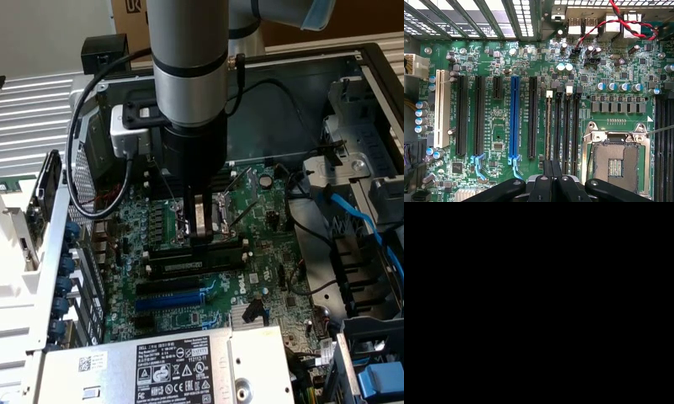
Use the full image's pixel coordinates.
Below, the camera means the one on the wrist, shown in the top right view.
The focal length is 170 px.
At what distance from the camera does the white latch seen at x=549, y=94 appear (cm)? Roughly 17.4 centimetres.
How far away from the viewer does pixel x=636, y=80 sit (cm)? Roughly 19.1 centimetres.
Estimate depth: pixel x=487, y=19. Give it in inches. Roughly 5.8 inches.
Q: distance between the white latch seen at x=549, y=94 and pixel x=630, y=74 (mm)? Roughly 101 millimetres.
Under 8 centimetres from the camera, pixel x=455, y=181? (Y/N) N.
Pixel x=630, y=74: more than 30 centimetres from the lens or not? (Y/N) N.
